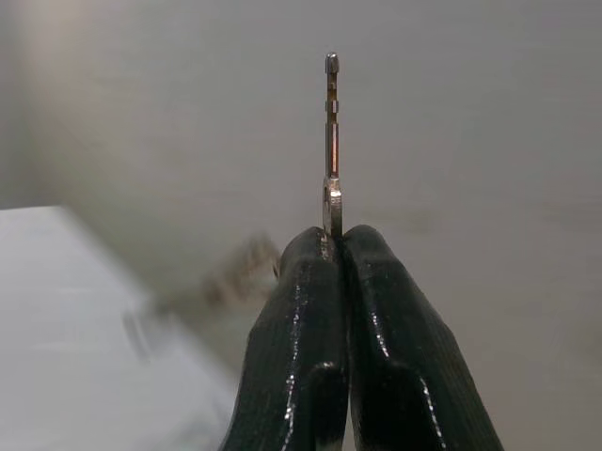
How much distance lies between point [80, 47] and point [128, 59], point to point? Give it in inches. Roughly is fine. Number only.
=> 8
How much distance lies between point [86, 36] and point [117, 184], point to point? Give it in inches. Roughly is fine. Number only.
=> 14
How much distance lies between point [160, 360] and point [148, 184], point to point? Give it in inches. Roughly is fine. Number only.
=> 21
What's the z-distance of point [136, 200] from the camera? Give it in inches. Roughly is fine. Number only.
=> 33
What's the depth of point [128, 59] in this frame? Give it in inches. Roughly is fine. Number only.
=> 32
Which is farther out, point [86, 36] or point [160, 360]?
=> point [86, 36]
So how far away from us is point [117, 184] in this picture? Give it in inches. Roughly is fine. Number only.
=> 35
